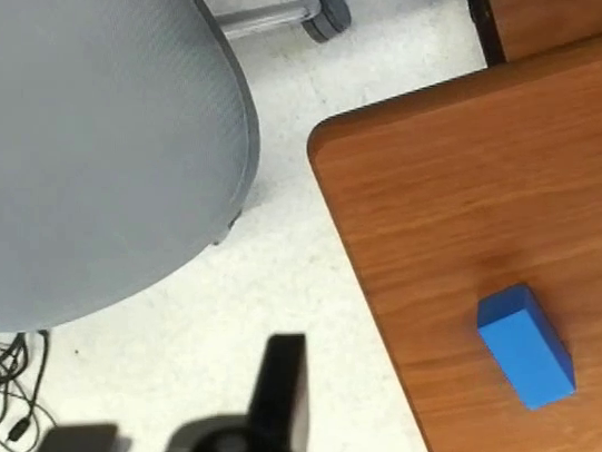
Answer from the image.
Tell me: the blue block near [526, 351] or the surface at [43, 72], which is nearer the camera?
Looking at the blue block near [526, 351] and the surface at [43, 72], the camera sits closer to the blue block near [526, 351].
Based on this photo, what's the distance between the surface at [552, 296] and the blue block near [526, 351]?
The real-world distance between the surface at [552, 296] and the blue block near [526, 351] is approximately 3.9 cm.
is the camera less than 30 cm away from the surface at [392, 317]
nope
Estimate depth: the surface at [552, 296].
In camera coordinates, the surface at [552, 296] has a depth of 43.9 cm.
